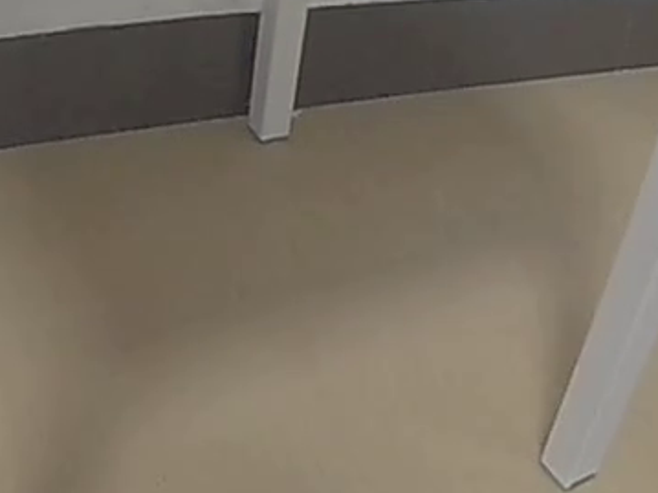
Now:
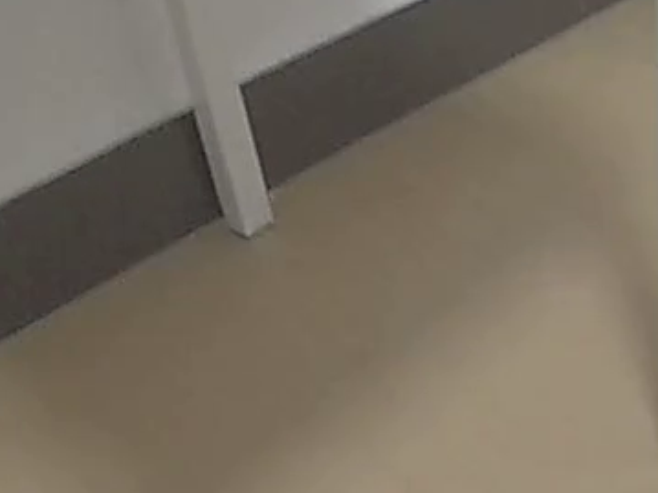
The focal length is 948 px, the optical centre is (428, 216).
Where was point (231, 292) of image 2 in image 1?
[230, 181]
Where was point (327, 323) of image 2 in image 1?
[302, 239]
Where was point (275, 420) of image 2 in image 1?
[231, 302]
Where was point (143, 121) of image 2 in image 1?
[213, 8]
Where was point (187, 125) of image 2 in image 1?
[249, 26]
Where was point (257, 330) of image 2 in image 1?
[241, 222]
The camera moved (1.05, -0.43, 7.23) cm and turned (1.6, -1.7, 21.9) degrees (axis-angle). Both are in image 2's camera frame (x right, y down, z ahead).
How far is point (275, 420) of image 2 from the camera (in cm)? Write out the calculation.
Same point in image 1: (231, 302)
Lens distortion: small
Corrected for the turn = (231, 302) rotated by (-1.6, 1.7, -21.9) degrees = (310, 390)
Shift in x = 310 - 275 = 35 px
Pixels from centre = 310 - 428 = -118 px
Depth = (focal length · move right - pixels from centre · move ahead) / shift = (948 · 1.05 - (-118) · 7.23) / 35 = (995.4 - (-853.14)) / 35 = 1848.54 / 35 = 52.8 cm
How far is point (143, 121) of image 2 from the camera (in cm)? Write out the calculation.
Same point in image 1: (213, 8)
Lens distortion: small
Corrected for the turn = (213, 8) rotated by (-1.6, 1.7, -21.9) degrees = (186, 125)
Shift in x = 186 - 143 = 43 px
Pixels from centre = 186 - 428 = -242 px
Depth = (focal length · move right - pixels from centre · move ahead) / shift = (948 · 1.05 - (-242) · 7.23) / 43 = (995.4 - (-1749.66)) / 43 = 2745.06 / 43 = 63.8 cm
